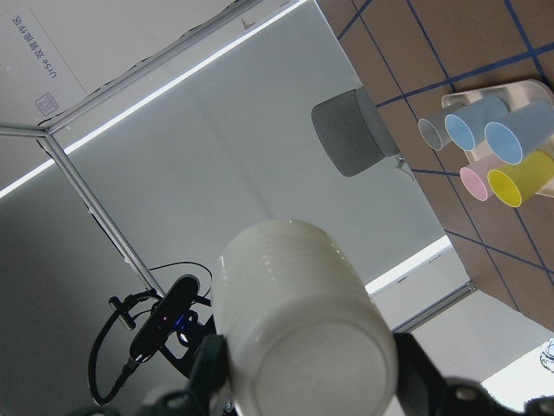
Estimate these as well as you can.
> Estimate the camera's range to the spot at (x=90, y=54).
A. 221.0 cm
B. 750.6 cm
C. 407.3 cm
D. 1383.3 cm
A.
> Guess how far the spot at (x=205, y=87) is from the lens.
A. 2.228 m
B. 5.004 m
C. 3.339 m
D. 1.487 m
A.
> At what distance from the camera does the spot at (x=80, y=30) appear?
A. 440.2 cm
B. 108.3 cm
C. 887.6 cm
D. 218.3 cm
D.
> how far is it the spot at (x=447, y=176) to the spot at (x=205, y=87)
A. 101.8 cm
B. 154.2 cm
B.
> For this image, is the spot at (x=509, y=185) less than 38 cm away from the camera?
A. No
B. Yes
A.
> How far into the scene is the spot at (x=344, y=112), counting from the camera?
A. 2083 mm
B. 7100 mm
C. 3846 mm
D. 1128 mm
A.
